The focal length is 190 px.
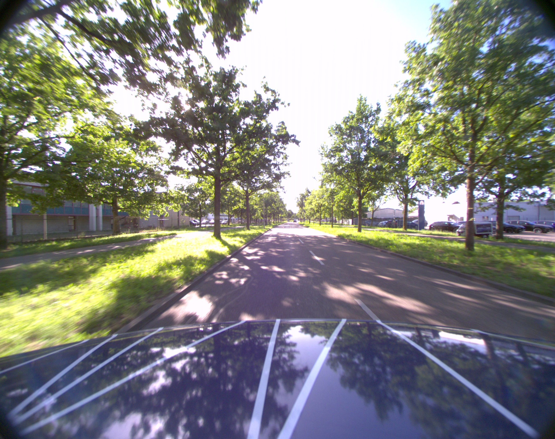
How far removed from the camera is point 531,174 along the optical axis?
8827 mm

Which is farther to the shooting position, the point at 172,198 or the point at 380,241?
the point at 172,198

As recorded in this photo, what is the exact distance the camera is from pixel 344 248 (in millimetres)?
11519

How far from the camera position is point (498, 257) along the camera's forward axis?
753cm

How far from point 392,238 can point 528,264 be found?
7.51m

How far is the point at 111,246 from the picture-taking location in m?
11.3

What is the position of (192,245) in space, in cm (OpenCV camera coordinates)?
(-517, 144, 1173)

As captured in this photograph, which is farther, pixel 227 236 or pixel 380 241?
pixel 227 236

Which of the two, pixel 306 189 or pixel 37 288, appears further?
pixel 306 189

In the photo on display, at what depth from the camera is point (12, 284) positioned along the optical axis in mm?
4697

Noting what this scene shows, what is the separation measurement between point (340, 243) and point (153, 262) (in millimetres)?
11263

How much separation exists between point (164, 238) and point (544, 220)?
54.5 m

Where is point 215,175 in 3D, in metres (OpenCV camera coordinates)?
(-4.07, -2.97, 12.66)

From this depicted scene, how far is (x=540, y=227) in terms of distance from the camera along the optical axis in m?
25.8

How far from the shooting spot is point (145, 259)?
789 centimetres

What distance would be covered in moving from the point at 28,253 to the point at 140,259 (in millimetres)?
5808

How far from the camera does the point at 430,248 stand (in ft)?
33.7

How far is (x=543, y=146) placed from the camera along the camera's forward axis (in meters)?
6.94

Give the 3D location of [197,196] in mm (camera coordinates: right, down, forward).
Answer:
(-17237, -5401, 41512)

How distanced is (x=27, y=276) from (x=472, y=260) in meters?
14.3

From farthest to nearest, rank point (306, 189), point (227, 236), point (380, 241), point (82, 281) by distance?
point (306, 189)
point (227, 236)
point (380, 241)
point (82, 281)

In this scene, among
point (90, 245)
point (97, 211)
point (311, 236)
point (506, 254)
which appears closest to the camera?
point (506, 254)

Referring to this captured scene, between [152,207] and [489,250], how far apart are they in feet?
86.6
